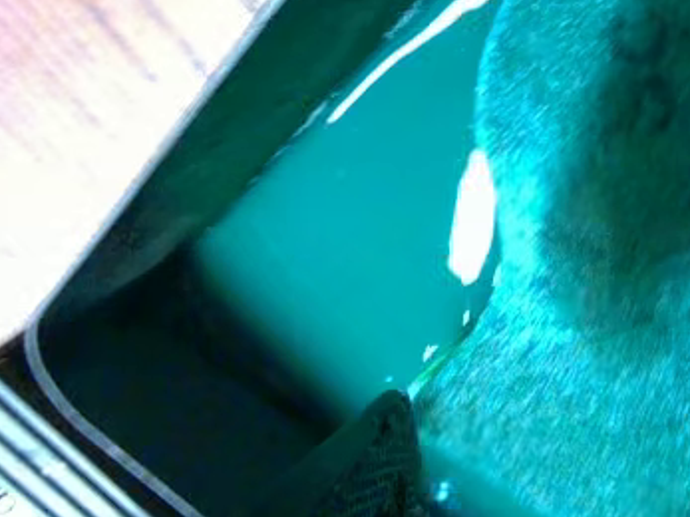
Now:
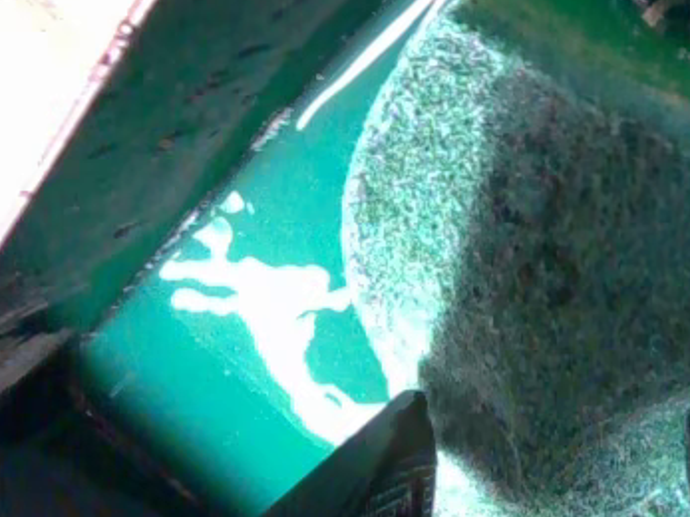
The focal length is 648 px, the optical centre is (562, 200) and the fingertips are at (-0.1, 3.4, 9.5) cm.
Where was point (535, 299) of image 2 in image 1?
[639, 127]
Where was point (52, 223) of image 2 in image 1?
[238, 89]
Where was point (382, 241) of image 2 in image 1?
[514, 91]
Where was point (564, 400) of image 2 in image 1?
[656, 222]
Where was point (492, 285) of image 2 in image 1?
[604, 117]
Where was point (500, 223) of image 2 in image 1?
[615, 61]
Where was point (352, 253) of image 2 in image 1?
[486, 107]
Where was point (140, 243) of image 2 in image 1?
[283, 123]
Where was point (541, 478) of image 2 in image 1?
[625, 303]
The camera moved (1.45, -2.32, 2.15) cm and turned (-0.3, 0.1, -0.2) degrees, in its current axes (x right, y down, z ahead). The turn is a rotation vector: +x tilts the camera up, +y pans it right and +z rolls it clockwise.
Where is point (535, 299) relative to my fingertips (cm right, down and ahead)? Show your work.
Same point in image 1: (639, 127)
Lens distortion: small
Without the rotation = (639, 127) rotated by (0.3, -0.1, 0.2) degrees = (638, 124)
Parallax in y = 124 - 299 = -175 px
Pixels from centre = 124 - 200 = -76 px
Depth = (focal length * move down - pixels from centre * move ahead) / parallax = (648 * (-2.32) - (-76) * 2.15) / (-175) = (-1503.36 - (-163.4)) / (-175) = -1339.96 / (-175) = 7.7 cm
Right of the camera = (x - centre x) * depth / focal length = (535 - 562) * 7.7 / 648 = -0.3 cm
Down from the camera = (y - centre y) * depth / focal length = (299 - 200) * 7.7 / 648 = 1.2 cm
Offset = (right, down, depth) - fingertips = (-0.3, 1.2, 7.7) - (-0.1, 3.4, 9.5) = (-0.2, -2.2, -1.8) cm
Between the fingers? no
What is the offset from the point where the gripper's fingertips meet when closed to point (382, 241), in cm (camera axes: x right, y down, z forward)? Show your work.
Same point in image 1: (514, 91)
Lens distortion: small
Without the rotation = (514, 91) rotated by (0.3, -0.1, 0.2) degrees = (513, 87)
Parallax in y = 87 - 241 = -154 px
Pixels from centre = 87 - 200 = -113 px
Depth = (focal length * move down - pixels from centre * move ahead) / parallax = (648 * (-2.32) - (-113) * 2.15) / (-154) = (-1503.36 - (-242.95)) / (-154) = -1260.41 / (-154) = 8.2 cm
Right of the camera = (x - centre x) * depth / focal length = (382 - 562) * 8.2 / 648 = -2.3 cm
Down from the camera = (y - centre y) * depth / focal length = (241 - 200) * 8.2 / 648 = 0.5 cm
Offset = (right, down, depth) - fingertips = (-2.3, 0.5, 8.2) - (-0.1, 3.4, 9.5) = (-2.2, -2.9, -1.3) cm
Between the fingers? no
